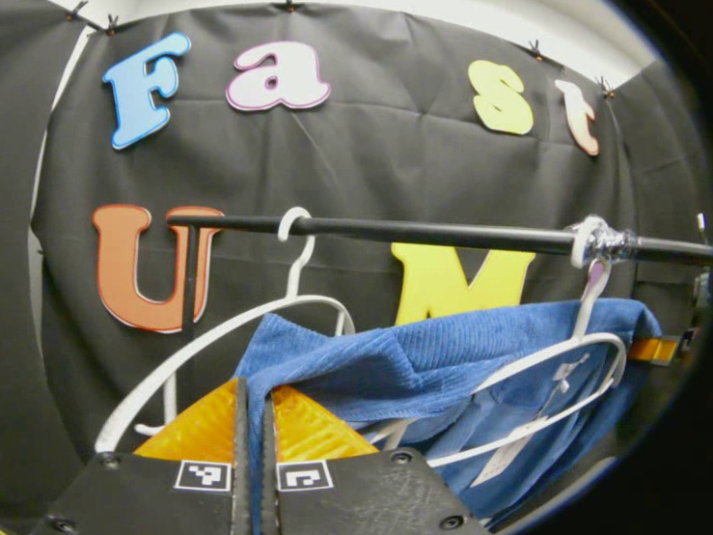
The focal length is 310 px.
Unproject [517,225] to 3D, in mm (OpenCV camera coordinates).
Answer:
(353, -87, 590)

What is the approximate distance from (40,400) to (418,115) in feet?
3.67

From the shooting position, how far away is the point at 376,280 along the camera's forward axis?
0.54 m

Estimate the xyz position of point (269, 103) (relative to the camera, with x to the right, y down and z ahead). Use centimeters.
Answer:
(-14.3, -35.0, 48.8)

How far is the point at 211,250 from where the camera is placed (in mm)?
478

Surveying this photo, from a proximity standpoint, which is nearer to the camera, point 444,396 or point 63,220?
point 444,396

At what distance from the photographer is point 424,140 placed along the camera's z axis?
1.804 ft

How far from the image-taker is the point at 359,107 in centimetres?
52.5

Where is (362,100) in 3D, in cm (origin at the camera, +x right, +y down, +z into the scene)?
(3.5, -36.2, 52.6)

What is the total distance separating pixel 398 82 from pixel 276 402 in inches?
26.29

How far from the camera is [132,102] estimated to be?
1.399 feet

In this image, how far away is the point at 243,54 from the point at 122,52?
346 mm

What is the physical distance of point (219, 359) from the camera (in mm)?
495

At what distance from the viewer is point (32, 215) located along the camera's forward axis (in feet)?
1.27

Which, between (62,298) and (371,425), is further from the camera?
(62,298)

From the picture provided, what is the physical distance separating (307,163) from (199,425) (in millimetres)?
502

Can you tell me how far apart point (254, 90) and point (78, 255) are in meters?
0.53

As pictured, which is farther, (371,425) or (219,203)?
(219,203)

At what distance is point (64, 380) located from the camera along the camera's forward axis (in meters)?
0.45

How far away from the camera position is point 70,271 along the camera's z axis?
42.7 centimetres

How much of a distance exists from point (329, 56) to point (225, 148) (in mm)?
333
